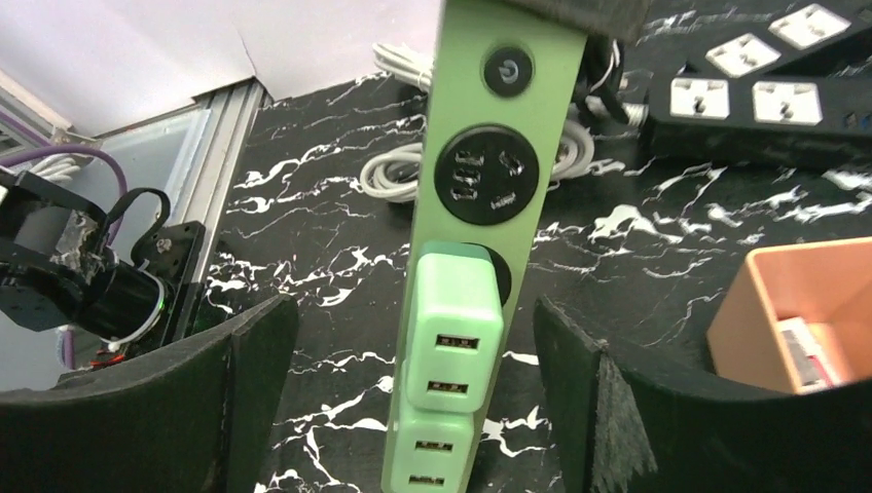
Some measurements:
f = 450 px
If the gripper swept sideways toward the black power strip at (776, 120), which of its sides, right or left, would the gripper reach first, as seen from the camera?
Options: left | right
left
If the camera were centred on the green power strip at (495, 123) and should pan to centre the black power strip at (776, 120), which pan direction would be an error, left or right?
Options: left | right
left
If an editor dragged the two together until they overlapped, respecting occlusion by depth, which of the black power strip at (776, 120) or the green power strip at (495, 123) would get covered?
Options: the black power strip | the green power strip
the black power strip
